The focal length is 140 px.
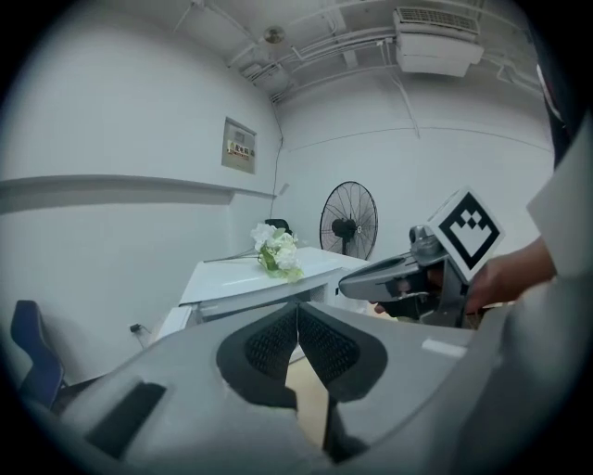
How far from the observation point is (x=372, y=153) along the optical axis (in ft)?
4.294

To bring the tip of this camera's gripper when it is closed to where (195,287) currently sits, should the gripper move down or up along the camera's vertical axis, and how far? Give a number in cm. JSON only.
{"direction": "down", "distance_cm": 4.8}

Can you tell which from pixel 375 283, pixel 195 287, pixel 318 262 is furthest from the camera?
pixel 318 262

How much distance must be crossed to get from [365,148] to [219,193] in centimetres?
162.5

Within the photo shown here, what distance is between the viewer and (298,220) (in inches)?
71.87

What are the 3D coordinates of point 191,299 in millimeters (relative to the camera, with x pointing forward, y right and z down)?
(184, -170, 105)

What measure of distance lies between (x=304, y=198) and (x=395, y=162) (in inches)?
44.41

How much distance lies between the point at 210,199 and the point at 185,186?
26.3 cm

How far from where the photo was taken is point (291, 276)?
0.274 metres

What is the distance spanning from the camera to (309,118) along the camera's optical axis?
1.551 meters

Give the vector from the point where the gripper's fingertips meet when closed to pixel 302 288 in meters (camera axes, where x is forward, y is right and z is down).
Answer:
(0.178, 0.004, 0.061)

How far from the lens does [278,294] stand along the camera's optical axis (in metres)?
0.259

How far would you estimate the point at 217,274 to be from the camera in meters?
0.297

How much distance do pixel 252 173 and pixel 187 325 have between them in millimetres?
1601

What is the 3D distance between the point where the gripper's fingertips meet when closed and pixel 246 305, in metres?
0.170

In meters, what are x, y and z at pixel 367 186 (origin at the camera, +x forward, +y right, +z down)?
(1.391, 0.769, -0.530)

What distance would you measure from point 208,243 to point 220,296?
1.203 metres

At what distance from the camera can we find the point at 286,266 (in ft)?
0.920

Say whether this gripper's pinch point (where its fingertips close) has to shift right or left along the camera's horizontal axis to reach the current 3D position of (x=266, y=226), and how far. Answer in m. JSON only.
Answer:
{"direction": "left", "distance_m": 0.074}

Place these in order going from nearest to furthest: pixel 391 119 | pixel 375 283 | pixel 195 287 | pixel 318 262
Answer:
pixel 375 283 → pixel 195 287 → pixel 318 262 → pixel 391 119

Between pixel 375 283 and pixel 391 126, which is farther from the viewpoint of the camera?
pixel 391 126

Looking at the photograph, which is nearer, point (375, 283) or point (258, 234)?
point (375, 283)

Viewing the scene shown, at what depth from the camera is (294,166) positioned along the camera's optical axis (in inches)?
69.35

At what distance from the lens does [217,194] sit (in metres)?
1.224

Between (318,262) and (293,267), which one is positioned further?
(318,262)

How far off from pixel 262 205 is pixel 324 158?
95.5cm

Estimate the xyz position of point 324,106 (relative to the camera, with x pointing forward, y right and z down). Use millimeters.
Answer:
(1426, 363, -1668)
